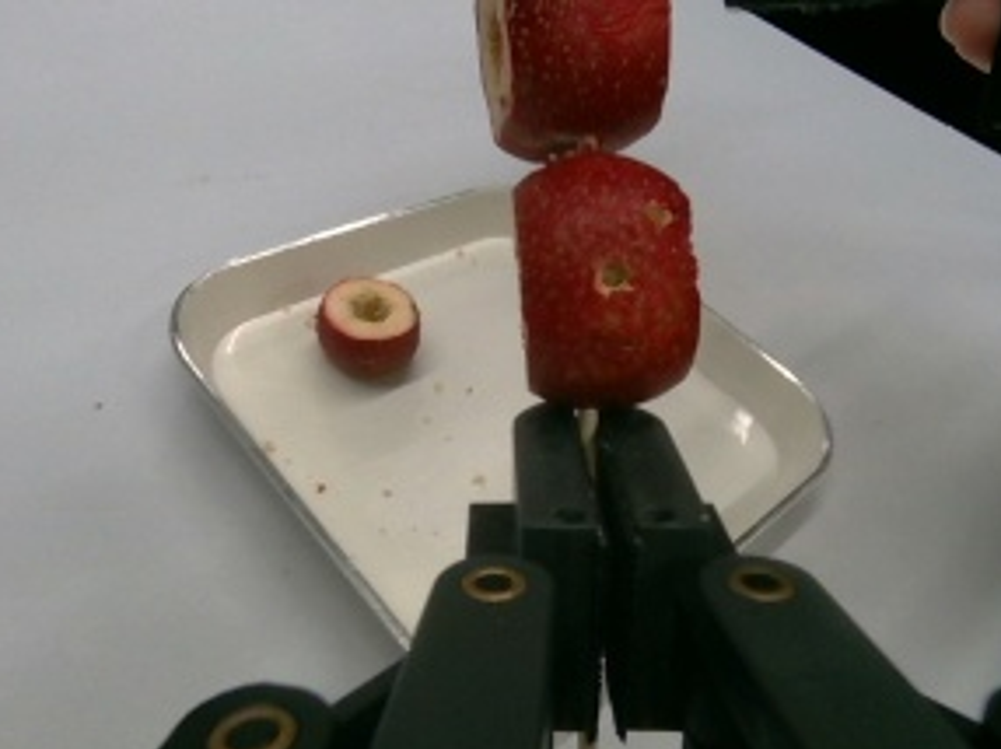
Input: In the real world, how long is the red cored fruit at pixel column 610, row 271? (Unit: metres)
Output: 0.031 metres.
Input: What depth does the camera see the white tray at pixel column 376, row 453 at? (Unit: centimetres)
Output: 20.3 centimetres.
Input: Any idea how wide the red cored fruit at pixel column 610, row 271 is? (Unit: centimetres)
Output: 2.0 centimetres.
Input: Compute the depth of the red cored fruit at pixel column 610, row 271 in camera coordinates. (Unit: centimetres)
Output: 8.8 centimetres.
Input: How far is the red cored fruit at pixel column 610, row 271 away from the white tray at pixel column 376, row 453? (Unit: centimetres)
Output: 12.7 centimetres.
